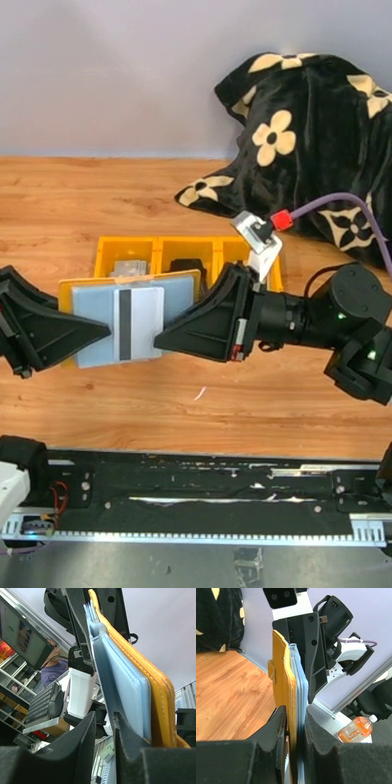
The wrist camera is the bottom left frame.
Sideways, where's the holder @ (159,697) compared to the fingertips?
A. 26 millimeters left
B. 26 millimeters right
B
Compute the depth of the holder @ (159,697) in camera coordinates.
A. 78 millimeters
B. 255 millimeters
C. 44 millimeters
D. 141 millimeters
A
